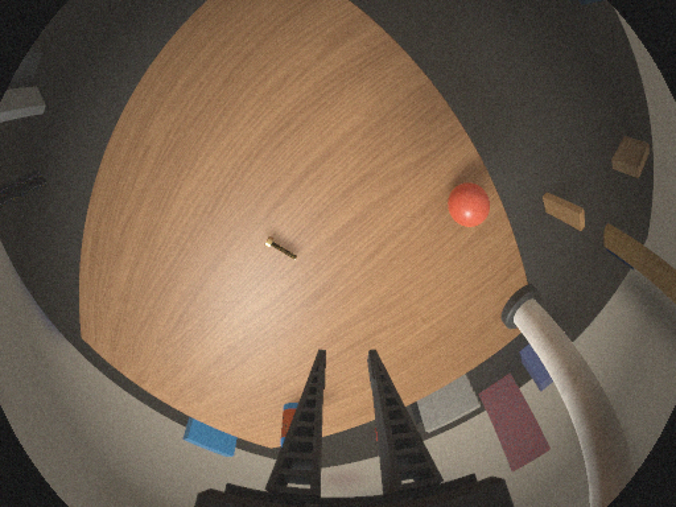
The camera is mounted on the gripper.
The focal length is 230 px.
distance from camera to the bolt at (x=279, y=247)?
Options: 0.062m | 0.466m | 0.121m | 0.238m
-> 0.238m
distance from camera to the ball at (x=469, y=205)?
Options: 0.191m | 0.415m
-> 0.191m
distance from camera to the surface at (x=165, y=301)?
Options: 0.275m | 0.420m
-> 0.275m
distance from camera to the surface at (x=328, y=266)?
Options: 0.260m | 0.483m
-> 0.260m
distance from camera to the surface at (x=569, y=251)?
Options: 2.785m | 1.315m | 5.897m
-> 1.315m
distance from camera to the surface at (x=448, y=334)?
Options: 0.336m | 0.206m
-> 0.336m
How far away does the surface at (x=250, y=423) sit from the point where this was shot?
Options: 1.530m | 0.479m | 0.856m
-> 0.479m
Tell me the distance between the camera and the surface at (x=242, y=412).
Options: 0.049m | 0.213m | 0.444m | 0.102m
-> 0.444m
